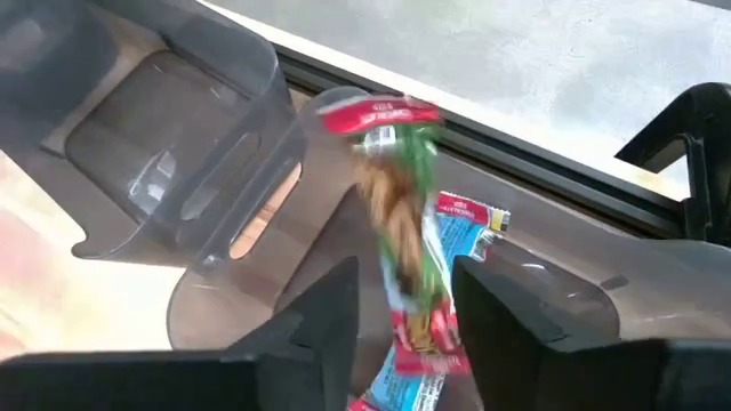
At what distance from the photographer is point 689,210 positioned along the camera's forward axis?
19.3 centimetres

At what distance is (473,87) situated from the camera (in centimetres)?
129.3

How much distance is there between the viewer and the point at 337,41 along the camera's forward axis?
1.450m

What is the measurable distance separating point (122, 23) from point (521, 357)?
1.302 ft

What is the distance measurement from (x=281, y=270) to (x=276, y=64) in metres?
0.123

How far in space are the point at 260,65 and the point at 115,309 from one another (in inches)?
7.34

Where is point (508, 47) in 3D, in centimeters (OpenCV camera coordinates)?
(49.7, -57.5, 132.6)

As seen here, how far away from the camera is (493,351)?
7.7cm

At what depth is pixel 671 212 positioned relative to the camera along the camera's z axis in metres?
0.202

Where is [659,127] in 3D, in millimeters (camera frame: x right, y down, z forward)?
(185, -51, 234)

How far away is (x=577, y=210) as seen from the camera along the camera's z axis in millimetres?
215

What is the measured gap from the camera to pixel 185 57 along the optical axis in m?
0.311

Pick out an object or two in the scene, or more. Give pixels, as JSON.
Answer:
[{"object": "red-and-green wrapped granola bar", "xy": [393, 195]}]

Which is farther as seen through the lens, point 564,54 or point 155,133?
point 564,54

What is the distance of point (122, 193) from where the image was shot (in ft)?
0.900

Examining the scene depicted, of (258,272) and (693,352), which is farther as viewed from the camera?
(258,272)

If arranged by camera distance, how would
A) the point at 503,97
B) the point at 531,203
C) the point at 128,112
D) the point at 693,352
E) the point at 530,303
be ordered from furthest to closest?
the point at 503,97
the point at 128,112
the point at 531,203
the point at 530,303
the point at 693,352

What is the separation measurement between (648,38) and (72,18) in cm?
159.1
